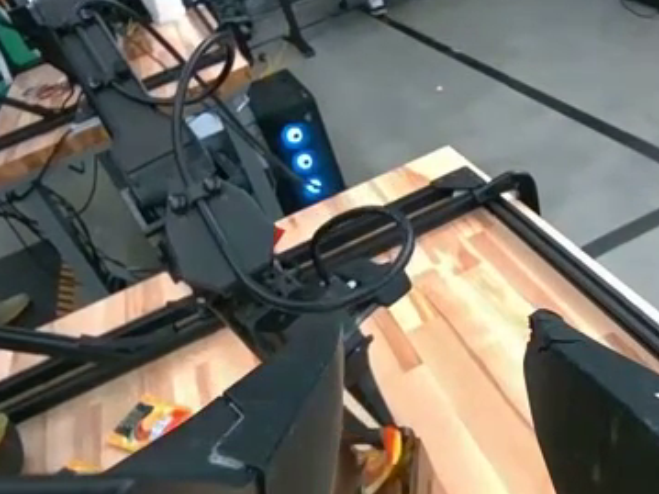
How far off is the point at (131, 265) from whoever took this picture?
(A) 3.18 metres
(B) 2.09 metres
(B) 2.09 metres
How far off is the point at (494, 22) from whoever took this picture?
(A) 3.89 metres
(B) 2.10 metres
(A) 3.89 metres
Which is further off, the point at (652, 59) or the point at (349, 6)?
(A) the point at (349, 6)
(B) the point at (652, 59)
(A) the point at (349, 6)
